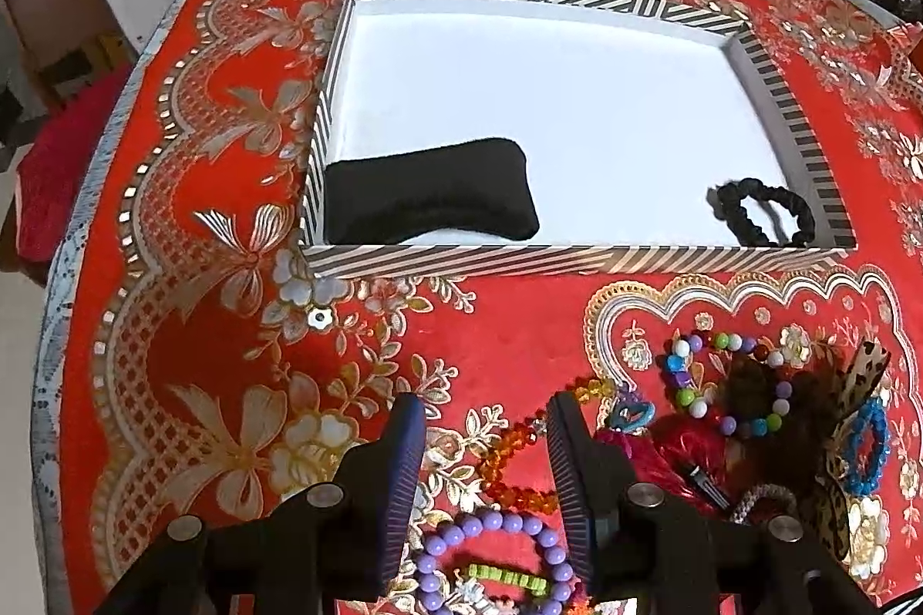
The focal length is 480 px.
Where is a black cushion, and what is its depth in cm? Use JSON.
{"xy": [430, 192], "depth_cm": 22.5}
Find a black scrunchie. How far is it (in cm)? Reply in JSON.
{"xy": [766, 213], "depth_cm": 28.4}
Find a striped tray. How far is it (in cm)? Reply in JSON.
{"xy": [564, 261], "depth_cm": 22.9}
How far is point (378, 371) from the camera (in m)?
0.221
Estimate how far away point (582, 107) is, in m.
0.299
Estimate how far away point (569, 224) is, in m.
0.261
